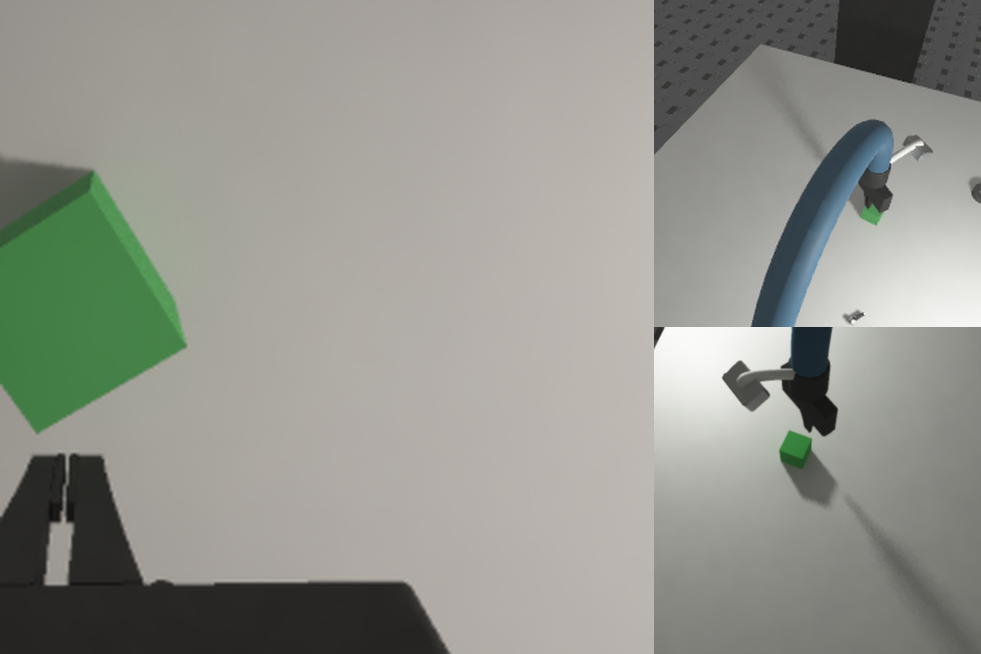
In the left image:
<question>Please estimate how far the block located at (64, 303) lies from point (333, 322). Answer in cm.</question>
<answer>8.9 cm</answer>
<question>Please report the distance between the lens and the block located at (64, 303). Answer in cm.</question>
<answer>17.6 cm</answer>
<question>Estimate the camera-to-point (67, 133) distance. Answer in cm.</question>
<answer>20.6 cm</answer>
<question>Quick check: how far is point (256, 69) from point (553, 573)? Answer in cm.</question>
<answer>18.9 cm</answer>
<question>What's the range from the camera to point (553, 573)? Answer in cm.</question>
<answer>28.6 cm</answer>
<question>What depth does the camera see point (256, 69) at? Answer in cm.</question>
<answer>21.4 cm</answer>
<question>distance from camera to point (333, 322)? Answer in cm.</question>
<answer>24.1 cm</answer>
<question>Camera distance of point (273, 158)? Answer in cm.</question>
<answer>22.2 cm</answer>
